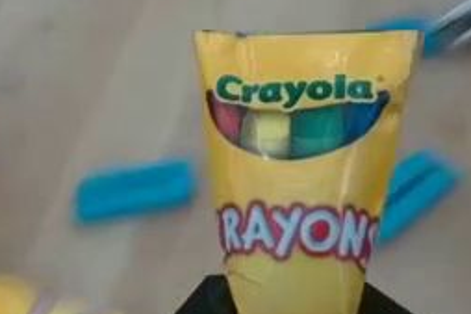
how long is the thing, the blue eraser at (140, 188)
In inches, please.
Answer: About 2.1 in.
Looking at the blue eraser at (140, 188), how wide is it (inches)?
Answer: About 0.9 in.
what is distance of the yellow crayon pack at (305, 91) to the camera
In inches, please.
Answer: About 3.2 in.
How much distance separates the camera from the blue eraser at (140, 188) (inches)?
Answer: About 10.8 in.
